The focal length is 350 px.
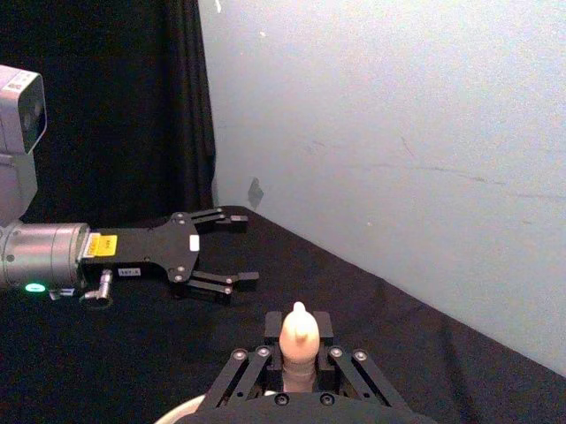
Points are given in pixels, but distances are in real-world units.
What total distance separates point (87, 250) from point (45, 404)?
155 mm

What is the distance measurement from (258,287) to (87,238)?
0.835 ft

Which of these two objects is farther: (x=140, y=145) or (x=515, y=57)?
(x=140, y=145)

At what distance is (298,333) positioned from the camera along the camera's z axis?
0.428ft

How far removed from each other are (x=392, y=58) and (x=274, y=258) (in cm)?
34.5

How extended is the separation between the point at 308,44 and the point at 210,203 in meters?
0.55

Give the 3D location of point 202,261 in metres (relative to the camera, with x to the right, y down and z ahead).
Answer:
(-0.130, 0.082, 0.583)

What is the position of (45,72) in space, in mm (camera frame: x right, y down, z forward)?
(-499, -296, 731)

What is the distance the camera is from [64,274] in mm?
280

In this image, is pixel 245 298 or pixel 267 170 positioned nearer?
pixel 245 298

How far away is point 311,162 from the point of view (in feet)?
2.01

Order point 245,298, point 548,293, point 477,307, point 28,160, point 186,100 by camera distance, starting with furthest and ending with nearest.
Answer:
point 186,100, point 245,298, point 477,307, point 548,293, point 28,160

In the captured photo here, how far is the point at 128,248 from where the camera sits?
11.85 inches

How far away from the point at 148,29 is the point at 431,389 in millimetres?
905

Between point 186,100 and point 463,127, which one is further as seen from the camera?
point 186,100

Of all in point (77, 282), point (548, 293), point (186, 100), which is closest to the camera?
point (77, 282)

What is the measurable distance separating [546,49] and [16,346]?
61.9 cm

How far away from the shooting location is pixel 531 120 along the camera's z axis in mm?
328

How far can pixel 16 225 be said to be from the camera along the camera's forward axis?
0.28 meters

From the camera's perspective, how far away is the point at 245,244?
64.0 centimetres

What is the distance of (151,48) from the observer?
32.95 inches

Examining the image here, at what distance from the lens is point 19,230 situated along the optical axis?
11.04 inches

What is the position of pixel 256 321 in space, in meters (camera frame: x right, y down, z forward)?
(-0.030, 0.134, 0.428)
